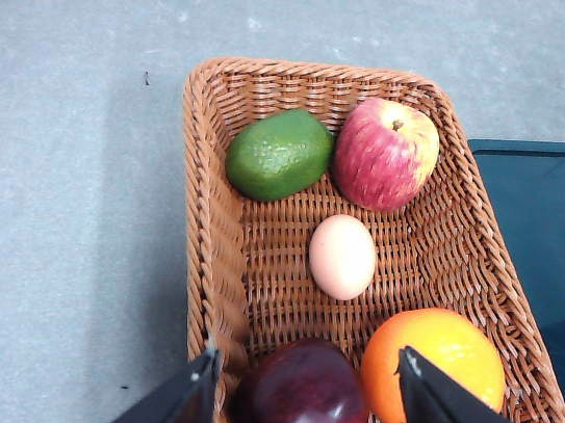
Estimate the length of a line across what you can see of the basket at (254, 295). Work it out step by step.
True size ≈ 19.7 cm
Opposite edges: (188, 280), (515, 274)
Size in the image = sqrt((515 - 188)^2 + (280 - 274)^2) = 327 px
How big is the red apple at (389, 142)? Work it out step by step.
True size ≈ 7.5 cm
Opposite edges: (367, 208), (402, 104)
Size in the image = sqrt((402 - 367)^2 + (208 - 104)^2) = 110 px
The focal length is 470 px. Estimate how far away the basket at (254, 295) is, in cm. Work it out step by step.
Distance from the camera = focal length * true size / size in the image = 470 * 19.7 / 327 = 28.3 cm
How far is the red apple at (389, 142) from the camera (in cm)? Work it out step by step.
Distance from the camera = focal length * true size / size in the image = 470 * 7.5 / 110 = 32.0 cm
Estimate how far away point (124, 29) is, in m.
0.419
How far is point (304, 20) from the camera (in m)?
0.478
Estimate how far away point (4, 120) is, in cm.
34.9
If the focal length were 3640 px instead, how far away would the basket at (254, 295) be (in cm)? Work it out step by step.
Distance from the camera = focal length * true size / size in the image = 3640 * 19.7 / 327 = 219.3 cm
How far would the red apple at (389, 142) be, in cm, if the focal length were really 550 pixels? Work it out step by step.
Distance from the camera = focal length * true size / size in the image = 550 * 7.5 / 110 = 37.5 cm
